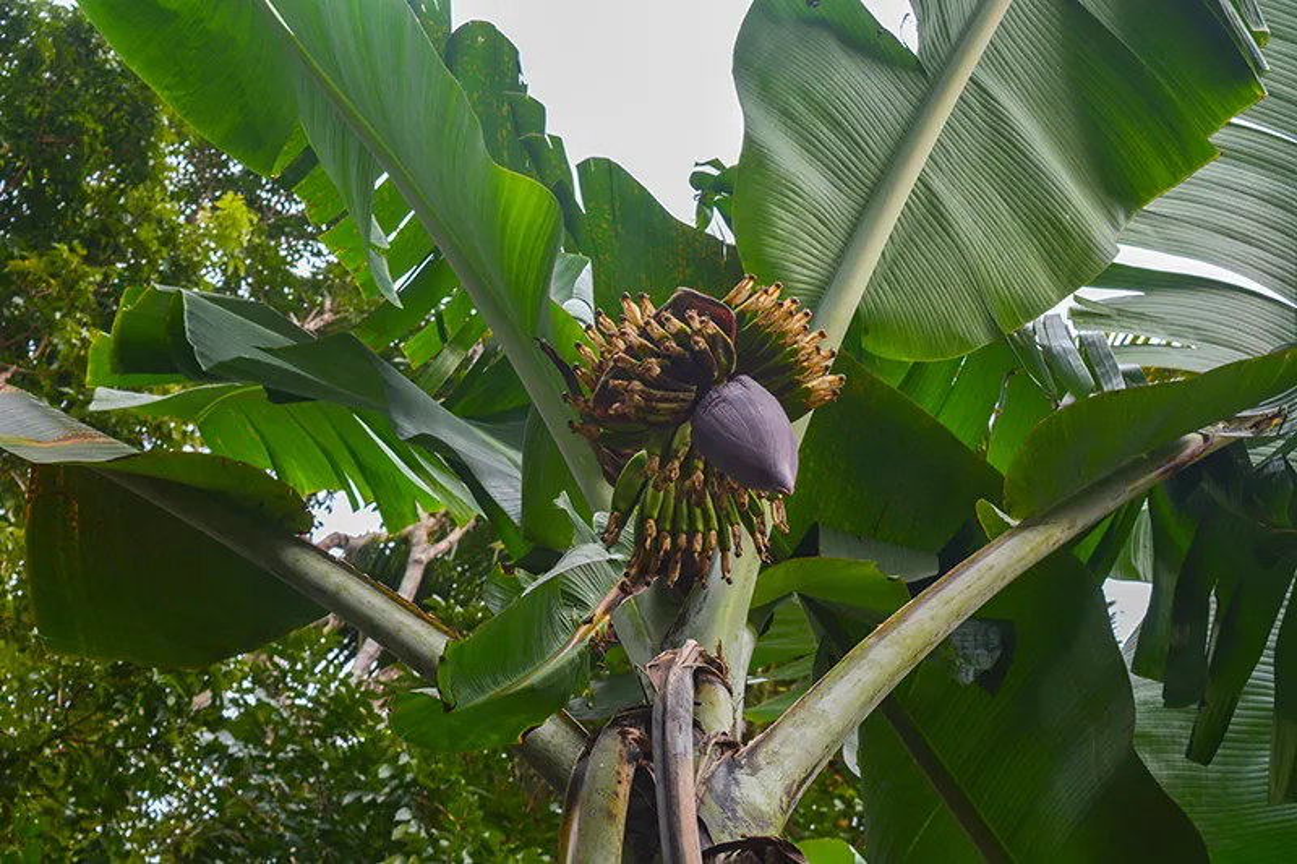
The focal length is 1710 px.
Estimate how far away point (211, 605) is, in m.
2.47
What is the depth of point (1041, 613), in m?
2.52
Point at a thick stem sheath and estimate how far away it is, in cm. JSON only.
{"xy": [913, 642], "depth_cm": 208.8}
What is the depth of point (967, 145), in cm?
289.1
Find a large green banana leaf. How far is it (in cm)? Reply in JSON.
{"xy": [307, 376], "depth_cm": 242.0}
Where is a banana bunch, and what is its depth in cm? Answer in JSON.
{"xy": [697, 422], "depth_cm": 210.8}
